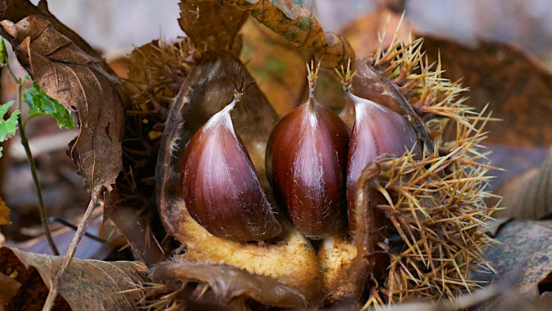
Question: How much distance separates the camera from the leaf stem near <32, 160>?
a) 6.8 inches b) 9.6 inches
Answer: a

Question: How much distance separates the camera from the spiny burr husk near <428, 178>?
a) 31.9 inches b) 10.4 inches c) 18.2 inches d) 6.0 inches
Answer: d

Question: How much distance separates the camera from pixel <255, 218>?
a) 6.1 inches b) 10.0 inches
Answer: a

